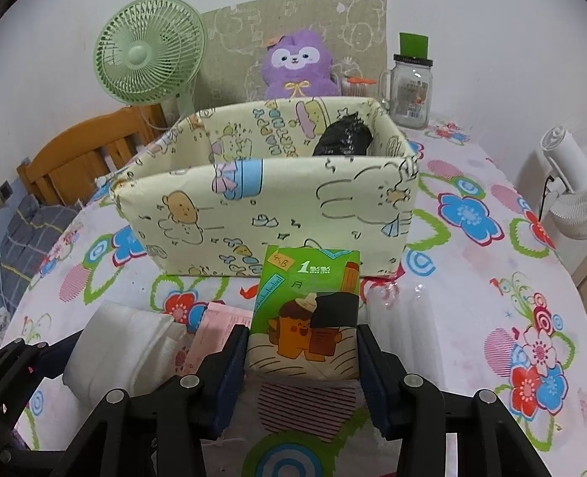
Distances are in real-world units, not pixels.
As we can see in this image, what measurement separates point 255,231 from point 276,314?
59mm

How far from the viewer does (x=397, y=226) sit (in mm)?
145

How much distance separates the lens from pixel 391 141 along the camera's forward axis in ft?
0.491

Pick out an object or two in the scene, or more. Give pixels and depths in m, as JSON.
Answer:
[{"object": "plush", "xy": [298, 67], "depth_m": 0.396}, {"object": "pink pack", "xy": [215, 326], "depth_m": 0.160}, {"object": "green pack", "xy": [309, 313], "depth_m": 0.111}, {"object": "tablecloth", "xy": [492, 322], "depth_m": 0.142}]

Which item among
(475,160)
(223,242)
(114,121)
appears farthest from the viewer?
(114,121)

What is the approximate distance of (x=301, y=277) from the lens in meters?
0.126

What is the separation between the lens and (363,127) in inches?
7.60

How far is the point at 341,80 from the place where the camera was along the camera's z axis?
0.450 meters

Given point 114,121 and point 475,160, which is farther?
point 114,121

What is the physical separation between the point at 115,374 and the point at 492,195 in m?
0.389

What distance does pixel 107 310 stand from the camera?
4.71 inches

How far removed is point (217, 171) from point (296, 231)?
5.8 centimetres

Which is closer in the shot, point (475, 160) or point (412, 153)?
point (412, 153)

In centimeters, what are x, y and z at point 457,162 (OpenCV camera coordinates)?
(23.7, -11.8, 31.4)

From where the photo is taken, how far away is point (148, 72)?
1.024 feet

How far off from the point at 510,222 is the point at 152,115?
0.744 metres

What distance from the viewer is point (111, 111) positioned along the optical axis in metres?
0.555

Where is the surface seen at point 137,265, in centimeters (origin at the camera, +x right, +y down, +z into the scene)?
(-15.8, 2.3, 22.7)
